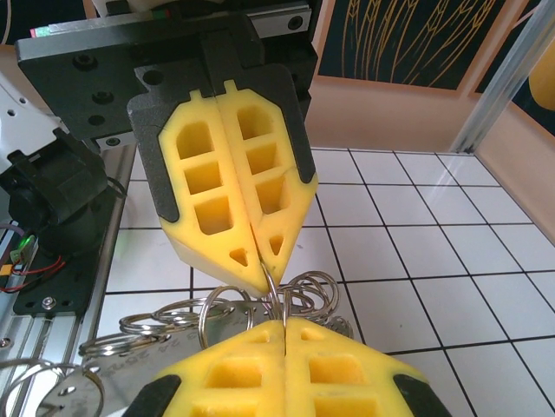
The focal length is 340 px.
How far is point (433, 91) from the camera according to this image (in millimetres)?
712

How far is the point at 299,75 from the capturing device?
0.149 metres

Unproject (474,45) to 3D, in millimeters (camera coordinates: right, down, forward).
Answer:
(380, -320, 653)

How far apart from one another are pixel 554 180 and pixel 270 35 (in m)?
0.713

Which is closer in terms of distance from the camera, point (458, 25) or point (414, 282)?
point (414, 282)

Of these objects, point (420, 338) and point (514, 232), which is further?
point (514, 232)

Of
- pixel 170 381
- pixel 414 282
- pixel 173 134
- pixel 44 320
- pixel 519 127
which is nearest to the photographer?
pixel 170 381

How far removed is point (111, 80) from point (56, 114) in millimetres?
23

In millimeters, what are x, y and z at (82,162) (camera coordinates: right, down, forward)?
(-200, -51, 351)

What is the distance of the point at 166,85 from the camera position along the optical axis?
0.103 m

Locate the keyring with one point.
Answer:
(126,348)

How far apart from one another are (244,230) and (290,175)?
23 millimetres

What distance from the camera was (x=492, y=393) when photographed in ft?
1.268

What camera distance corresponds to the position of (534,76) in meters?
0.662

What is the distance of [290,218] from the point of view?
0.351 ft

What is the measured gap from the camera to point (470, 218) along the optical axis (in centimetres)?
59.9

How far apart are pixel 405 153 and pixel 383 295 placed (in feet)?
1.215

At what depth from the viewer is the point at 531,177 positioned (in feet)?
2.192
